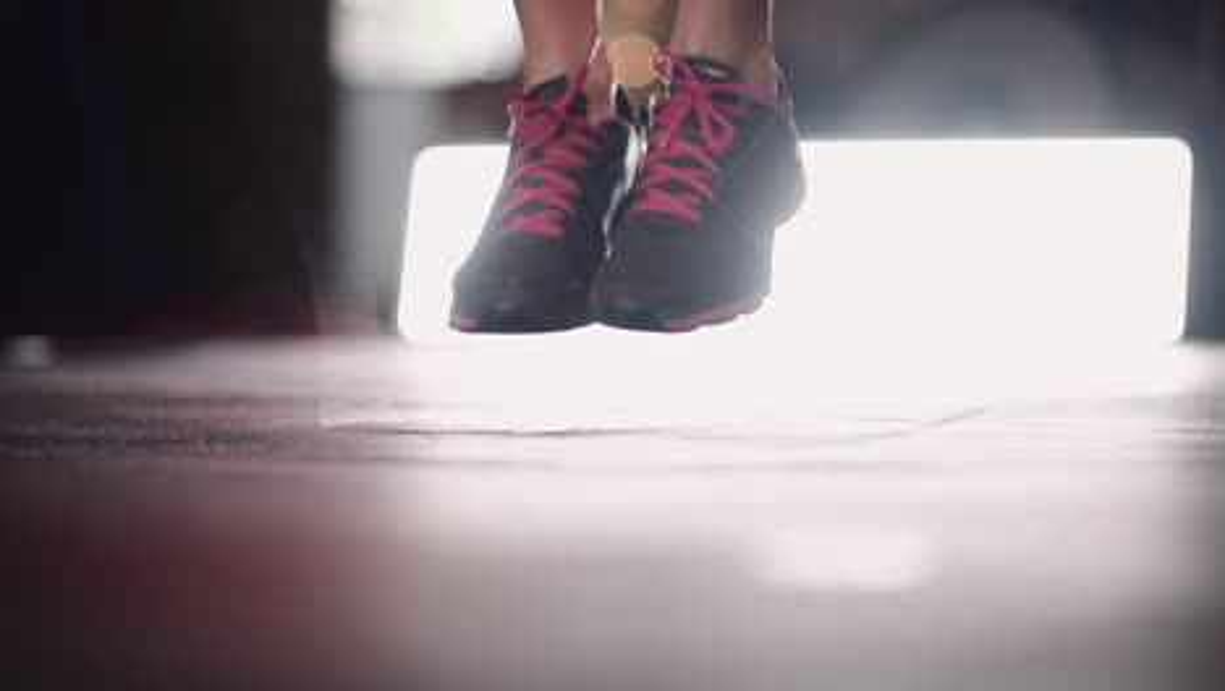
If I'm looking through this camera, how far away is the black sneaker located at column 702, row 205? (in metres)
1.214 m from the camera.

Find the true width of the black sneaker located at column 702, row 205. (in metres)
Something like 0.084 m.

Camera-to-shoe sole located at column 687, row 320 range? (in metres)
Its depth is about 1.179 m.

